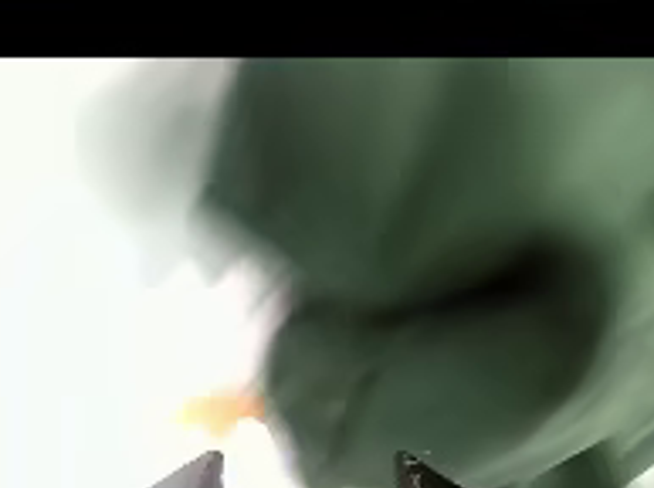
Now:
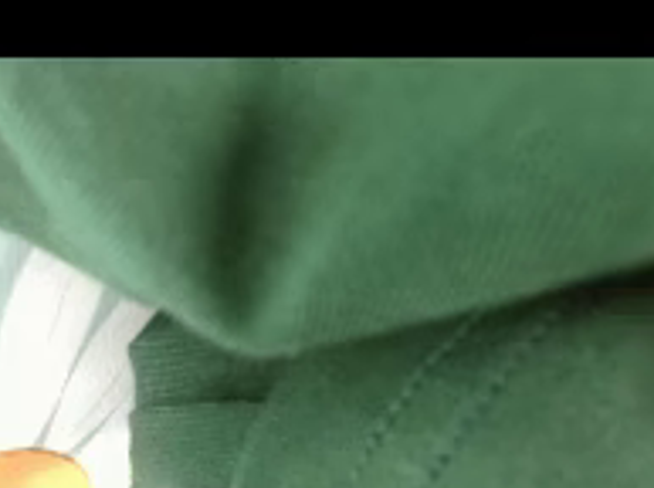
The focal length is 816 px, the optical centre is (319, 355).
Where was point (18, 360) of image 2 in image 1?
[234, 353]
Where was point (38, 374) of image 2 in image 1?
[240, 363]
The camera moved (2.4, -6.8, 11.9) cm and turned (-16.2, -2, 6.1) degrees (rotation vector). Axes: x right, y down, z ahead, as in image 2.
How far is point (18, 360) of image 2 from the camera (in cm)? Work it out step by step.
In image 1: (234, 353)
Lens distortion: small
Without the rotation = (234, 353) rotated by (16.2, 2, -6.1) degrees = (248, 125)
Parallax in y = 125 - 360 = -235 px
Pixels from centre = 125 - 355 = -230 px
Depth = (focal length * move down - pixels from centre * move ahead) / parallax = (816 * (-6.8) - (-230) * 11.9) / (-235) = (-5548.8 - (-2737)) / (-235) = -2811.8 / (-235) = 12.0 cm
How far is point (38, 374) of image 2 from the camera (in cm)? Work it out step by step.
In image 1: (240, 363)
Lens distortion: small
Without the rotation = (240, 363) rotated by (16.2, 2, -6.1) degrees = (255, 135)
Parallax in y = 135 - 374 = -239 px
Pixels from centre = 135 - 355 = -220 px
Depth = (focal length * move down - pixels from centre * move ahead) / parallax = (816 * (-6.8) - (-220) * 11.9) / (-239) = (-5548.8 - (-2618)) / (-239) = -2930.8 / (-239) = 12.3 cm
